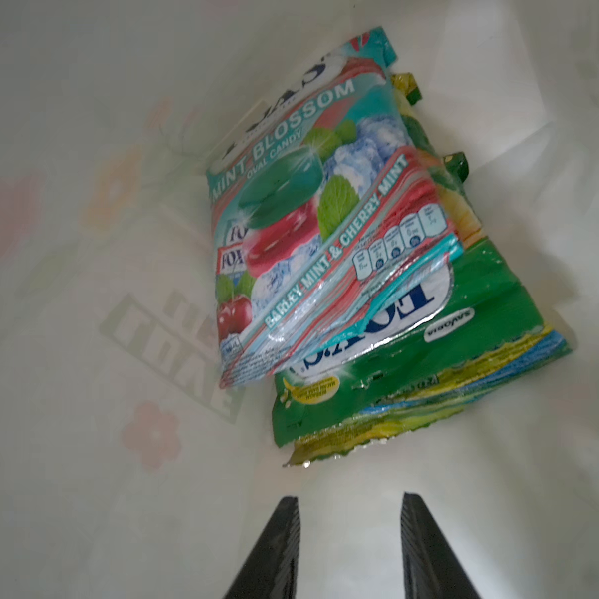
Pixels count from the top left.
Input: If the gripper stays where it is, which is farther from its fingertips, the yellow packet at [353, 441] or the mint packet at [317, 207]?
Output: The mint packet
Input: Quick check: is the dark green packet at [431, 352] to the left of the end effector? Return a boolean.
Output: False
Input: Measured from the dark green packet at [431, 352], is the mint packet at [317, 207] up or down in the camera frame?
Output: Up
